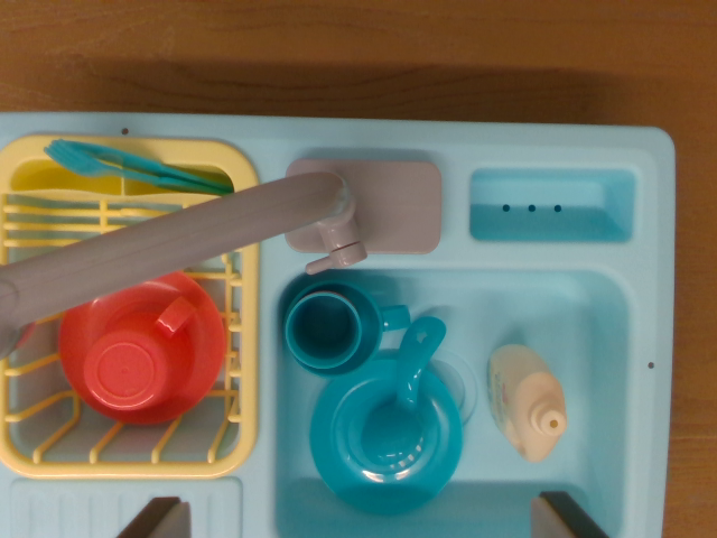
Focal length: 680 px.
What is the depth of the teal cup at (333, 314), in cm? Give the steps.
Actual span ≈ 5.5 cm
Opposite edges: (309, 286), (371, 357)
Span in pixels = √((371 - 309)² + (357 - 286)²) = 94 px
Distance from the camera = focal length × actual span / span in pixels = 680 × 5.5 / 94 = 39.8 cm
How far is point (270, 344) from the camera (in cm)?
37.6
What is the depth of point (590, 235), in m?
0.409
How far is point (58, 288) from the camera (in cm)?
21.6
